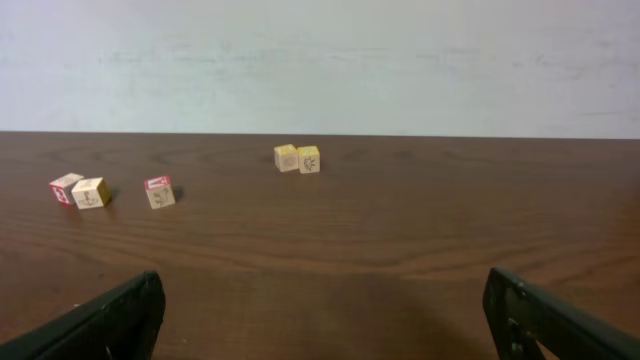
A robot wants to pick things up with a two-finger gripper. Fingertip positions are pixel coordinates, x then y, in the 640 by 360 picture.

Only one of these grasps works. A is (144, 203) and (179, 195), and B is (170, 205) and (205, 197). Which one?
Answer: A

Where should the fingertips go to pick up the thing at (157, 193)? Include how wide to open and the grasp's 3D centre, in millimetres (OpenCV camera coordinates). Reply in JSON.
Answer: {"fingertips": [[144, 201], [179, 193]], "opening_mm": 43, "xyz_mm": [-204, 24, 426]}

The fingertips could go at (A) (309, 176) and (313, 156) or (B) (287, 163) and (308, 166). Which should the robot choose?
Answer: A

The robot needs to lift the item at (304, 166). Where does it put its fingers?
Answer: [[272, 161], [323, 167]]

